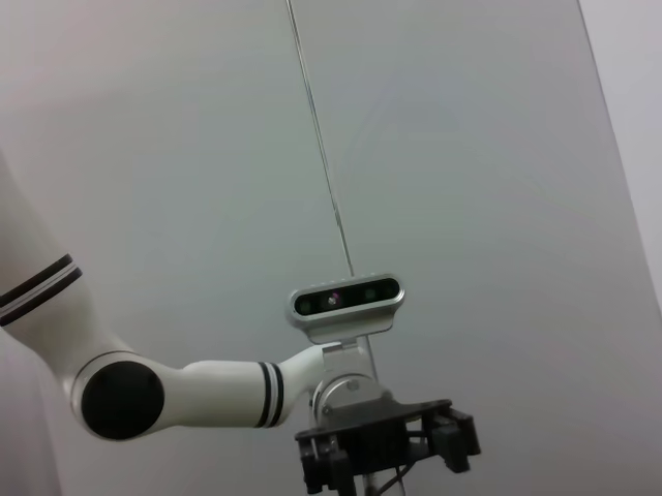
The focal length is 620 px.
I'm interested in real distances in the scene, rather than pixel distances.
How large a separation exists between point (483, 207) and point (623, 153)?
212 millimetres

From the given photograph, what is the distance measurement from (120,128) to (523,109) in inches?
21.30

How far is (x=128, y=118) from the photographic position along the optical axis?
2.639ft

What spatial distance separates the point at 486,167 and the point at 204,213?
0.384m

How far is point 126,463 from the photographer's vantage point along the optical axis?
0.752 meters

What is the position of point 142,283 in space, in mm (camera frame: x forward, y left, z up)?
(781, 243, -42)

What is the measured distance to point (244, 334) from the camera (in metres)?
0.788

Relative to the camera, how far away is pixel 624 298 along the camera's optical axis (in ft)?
2.813

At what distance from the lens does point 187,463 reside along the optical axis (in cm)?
76.0

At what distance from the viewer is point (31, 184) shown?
782 mm

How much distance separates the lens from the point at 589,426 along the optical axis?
828mm

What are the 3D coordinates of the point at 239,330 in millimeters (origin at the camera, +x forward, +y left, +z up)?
(787, 124, -101)

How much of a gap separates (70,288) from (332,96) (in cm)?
48.3

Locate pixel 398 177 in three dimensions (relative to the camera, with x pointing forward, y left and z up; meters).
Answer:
(0.840, -0.081, 0.098)

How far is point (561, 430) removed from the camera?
0.822 meters

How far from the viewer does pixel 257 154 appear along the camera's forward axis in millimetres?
819

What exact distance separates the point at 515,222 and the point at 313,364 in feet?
1.394

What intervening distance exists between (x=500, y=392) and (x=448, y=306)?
12.9cm
